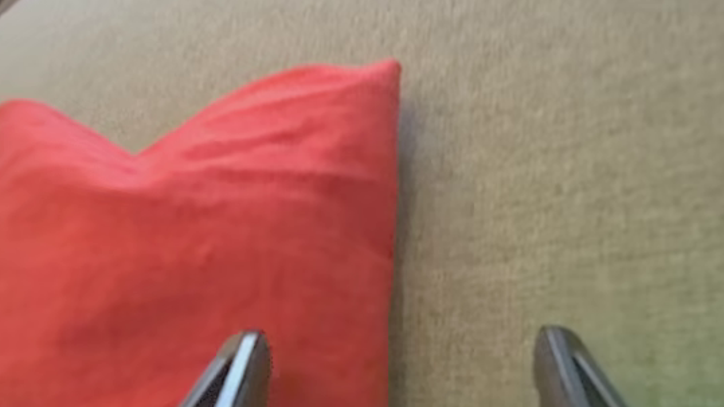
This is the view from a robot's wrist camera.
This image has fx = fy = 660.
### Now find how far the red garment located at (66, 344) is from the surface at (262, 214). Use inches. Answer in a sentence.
The distance separating the surface at (262, 214) and the red garment located at (66, 344) is roughly 1.6 inches.

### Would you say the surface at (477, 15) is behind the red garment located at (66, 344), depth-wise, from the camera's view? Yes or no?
yes

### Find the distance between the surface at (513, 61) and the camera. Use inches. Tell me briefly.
The camera depth at the surface at (513, 61) is 5.7 inches.

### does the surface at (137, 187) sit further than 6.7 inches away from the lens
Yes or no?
no

